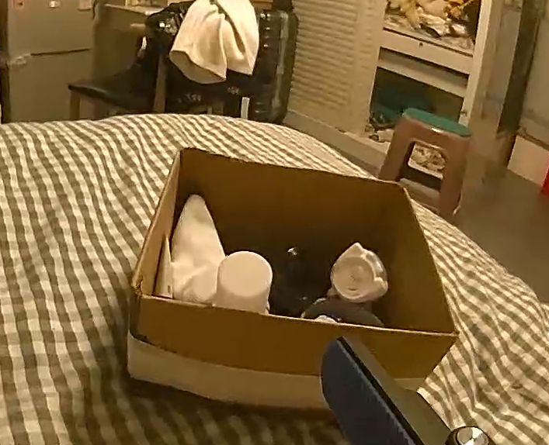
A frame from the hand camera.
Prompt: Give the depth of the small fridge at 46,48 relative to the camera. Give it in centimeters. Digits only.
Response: 173

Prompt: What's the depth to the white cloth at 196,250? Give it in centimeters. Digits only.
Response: 38

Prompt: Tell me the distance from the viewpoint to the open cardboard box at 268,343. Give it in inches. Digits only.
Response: 11

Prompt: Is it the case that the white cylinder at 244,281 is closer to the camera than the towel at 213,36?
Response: Yes

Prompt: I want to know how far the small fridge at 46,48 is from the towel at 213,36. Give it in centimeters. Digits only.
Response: 88

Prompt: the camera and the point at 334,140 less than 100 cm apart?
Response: No

